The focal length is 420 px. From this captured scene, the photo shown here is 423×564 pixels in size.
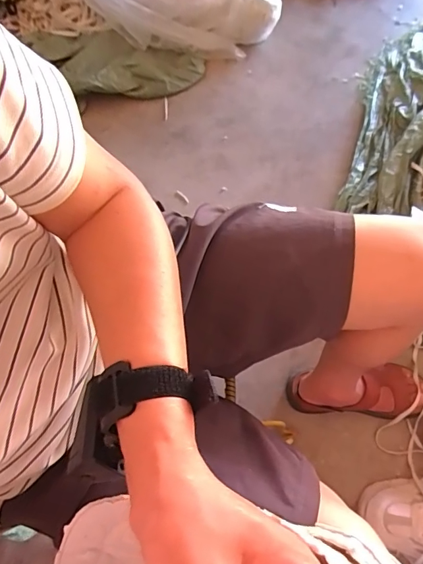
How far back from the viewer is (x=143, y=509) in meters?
0.205

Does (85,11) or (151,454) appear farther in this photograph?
(85,11)

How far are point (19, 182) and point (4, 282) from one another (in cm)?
8.7

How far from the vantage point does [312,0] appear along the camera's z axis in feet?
3.629

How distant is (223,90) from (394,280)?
2.840 ft

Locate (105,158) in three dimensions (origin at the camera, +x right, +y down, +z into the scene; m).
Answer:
(-0.079, -0.092, 0.338)

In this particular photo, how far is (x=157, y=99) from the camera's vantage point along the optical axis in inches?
42.27

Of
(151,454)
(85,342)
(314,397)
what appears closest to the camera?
(151,454)

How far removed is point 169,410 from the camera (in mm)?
241

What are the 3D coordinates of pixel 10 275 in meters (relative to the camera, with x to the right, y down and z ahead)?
(-0.144, -0.003, 0.321)

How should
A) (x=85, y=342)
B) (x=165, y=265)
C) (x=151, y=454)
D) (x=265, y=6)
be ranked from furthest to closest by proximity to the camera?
(x=265, y=6), (x=85, y=342), (x=165, y=265), (x=151, y=454)

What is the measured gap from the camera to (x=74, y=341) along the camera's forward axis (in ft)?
1.242

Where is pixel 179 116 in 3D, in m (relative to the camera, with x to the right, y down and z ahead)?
(-0.073, -0.401, 1.088)

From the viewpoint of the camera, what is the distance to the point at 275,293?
1.450 feet

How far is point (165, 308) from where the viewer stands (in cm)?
29.2

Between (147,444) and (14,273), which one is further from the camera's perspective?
(14,273)

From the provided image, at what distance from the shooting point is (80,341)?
0.380 metres

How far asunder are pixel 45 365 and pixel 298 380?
0.561 metres

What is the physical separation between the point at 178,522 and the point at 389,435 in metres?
0.725

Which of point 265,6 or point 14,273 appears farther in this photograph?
point 265,6

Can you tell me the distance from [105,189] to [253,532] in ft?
0.811

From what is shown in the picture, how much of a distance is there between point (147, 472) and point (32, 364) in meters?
0.184

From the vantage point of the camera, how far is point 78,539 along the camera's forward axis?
1.030ft
